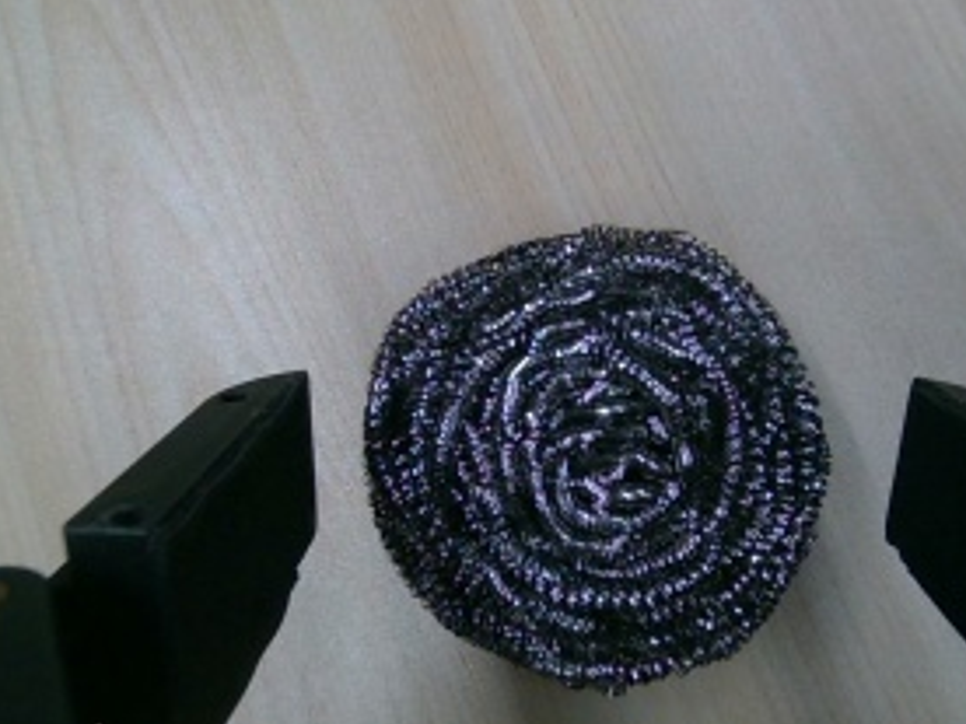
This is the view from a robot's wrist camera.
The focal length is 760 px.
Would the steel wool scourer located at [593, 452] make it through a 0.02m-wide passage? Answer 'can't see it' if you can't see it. No.
